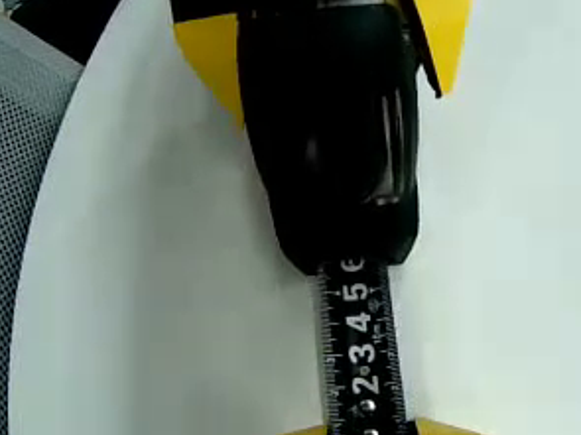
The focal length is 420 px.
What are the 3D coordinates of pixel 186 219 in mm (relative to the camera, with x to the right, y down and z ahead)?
(-44, 1, 172)

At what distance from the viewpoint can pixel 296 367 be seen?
0.440ft

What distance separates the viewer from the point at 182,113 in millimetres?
201

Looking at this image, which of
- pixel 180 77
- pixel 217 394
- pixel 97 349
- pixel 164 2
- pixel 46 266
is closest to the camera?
pixel 217 394

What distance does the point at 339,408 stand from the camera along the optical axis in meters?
0.114

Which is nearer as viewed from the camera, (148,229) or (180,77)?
(148,229)

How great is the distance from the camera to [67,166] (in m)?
0.213

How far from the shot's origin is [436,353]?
0.404 feet

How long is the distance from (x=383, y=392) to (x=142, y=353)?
94 millimetres

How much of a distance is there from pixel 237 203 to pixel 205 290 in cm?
3.7

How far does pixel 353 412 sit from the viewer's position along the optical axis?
0.369 ft

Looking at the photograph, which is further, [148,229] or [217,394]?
[148,229]

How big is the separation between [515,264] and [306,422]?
0.293 ft

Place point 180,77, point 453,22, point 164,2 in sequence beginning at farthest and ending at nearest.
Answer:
point 164,2
point 180,77
point 453,22

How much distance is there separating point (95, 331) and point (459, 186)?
16.1cm

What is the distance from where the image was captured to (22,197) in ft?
0.747

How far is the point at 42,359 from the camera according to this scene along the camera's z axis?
0.542ft

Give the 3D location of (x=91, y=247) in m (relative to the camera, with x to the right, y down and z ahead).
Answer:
(-0.095, 0.013, 0.182)

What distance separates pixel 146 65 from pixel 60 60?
0.296 feet

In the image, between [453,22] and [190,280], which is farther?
[190,280]

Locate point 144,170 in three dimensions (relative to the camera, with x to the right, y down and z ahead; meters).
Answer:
(-0.071, -0.023, 0.192)

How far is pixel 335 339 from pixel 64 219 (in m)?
0.156

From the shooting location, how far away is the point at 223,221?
16.6 centimetres
